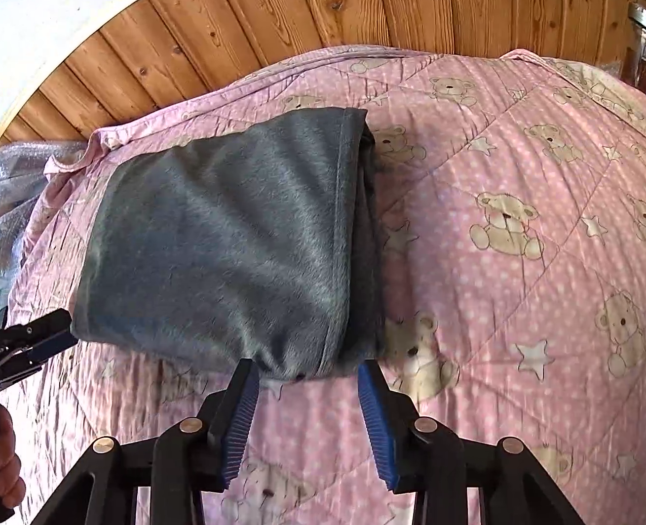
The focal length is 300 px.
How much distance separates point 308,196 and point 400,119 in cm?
15.6

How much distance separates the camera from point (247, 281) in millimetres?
170

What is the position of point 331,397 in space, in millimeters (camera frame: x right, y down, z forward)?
(6, 80, 168)

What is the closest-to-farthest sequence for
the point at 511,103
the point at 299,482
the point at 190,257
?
the point at 299,482
the point at 190,257
the point at 511,103

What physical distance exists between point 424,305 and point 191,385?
174 mm

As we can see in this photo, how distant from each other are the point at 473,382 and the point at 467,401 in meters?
0.012

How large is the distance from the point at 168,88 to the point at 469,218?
1.489ft

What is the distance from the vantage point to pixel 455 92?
27.5 cm

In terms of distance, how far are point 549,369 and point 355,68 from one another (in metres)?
0.380

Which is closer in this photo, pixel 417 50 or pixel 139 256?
pixel 139 256

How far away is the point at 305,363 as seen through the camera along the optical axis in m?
0.147

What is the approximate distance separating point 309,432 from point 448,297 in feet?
0.395

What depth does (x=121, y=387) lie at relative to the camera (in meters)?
0.201

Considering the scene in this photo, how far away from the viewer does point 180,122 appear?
38.7 centimetres

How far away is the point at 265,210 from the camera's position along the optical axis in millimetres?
190

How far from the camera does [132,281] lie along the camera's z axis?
0.184m

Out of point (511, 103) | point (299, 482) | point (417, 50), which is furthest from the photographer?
point (417, 50)

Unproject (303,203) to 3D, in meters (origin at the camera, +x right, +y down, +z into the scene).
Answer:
(-0.012, -0.036, 0.183)

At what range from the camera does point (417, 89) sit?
28.8 cm

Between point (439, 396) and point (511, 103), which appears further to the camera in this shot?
point (511, 103)

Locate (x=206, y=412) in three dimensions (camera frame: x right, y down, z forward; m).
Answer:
(-0.035, 0.045, 0.079)

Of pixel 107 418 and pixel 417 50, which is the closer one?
pixel 107 418

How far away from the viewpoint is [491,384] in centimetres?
14.8
